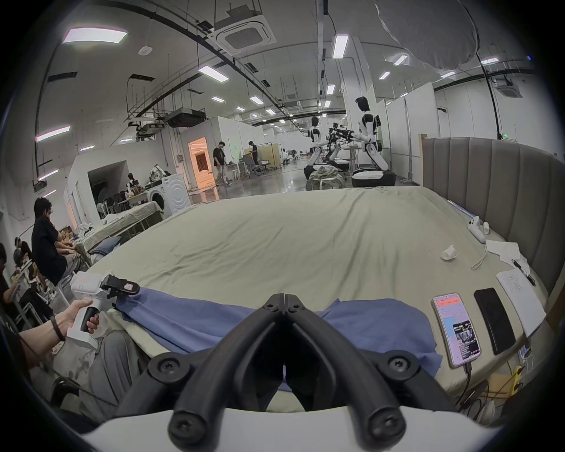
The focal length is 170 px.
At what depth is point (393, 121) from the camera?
9.028ft

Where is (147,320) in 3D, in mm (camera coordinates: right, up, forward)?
(-308, -215, 260)

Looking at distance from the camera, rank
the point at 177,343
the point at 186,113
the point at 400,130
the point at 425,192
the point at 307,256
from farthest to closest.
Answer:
the point at 186,113 > the point at 400,130 > the point at 425,192 > the point at 307,256 > the point at 177,343

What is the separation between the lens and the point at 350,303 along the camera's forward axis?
263 millimetres

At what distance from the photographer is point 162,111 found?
497.7cm

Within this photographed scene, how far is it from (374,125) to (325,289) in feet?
8.39

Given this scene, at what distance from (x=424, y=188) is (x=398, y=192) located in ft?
0.80

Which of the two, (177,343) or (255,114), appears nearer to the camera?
(177,343)

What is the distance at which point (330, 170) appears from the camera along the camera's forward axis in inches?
62.65

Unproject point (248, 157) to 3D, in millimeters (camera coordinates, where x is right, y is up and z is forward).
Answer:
(-1406, 2806, 6423)

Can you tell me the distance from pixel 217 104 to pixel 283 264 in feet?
31.67

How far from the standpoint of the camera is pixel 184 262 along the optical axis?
1.614 ft

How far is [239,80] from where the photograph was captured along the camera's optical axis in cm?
570.5

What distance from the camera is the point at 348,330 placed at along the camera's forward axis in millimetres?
218

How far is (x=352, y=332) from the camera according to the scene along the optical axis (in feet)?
0.70

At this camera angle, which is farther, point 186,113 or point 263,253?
point 186,113

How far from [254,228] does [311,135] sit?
3630 mm

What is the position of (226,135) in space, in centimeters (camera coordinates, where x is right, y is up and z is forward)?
(-258.4, 419.3, 677.5)

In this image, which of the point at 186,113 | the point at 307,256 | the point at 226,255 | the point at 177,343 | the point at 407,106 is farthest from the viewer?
the point at 186,113

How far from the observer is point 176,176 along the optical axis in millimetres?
2567

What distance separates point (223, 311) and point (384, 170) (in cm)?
277.4

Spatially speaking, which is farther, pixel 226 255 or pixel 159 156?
pixel 159 156

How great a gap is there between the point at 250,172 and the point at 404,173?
5732 mm
